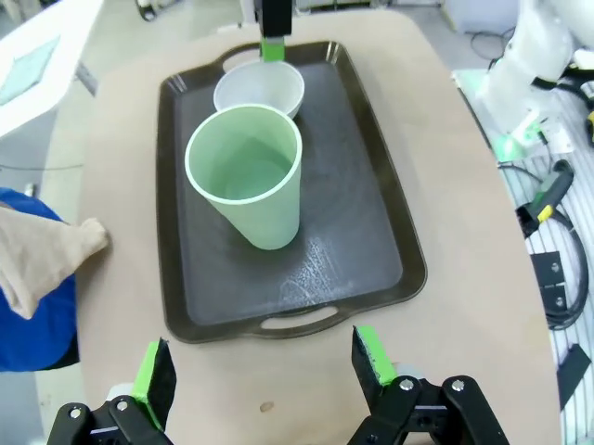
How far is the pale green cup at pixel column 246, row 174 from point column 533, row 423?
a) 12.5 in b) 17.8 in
b

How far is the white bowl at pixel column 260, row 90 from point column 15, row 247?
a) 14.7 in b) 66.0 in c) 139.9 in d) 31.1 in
a

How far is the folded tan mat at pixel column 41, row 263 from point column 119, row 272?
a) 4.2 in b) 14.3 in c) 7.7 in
a

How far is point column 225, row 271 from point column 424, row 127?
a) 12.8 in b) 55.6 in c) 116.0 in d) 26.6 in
a

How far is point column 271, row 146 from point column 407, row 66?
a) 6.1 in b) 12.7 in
b

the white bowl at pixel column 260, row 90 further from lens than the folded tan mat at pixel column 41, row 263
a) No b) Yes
b

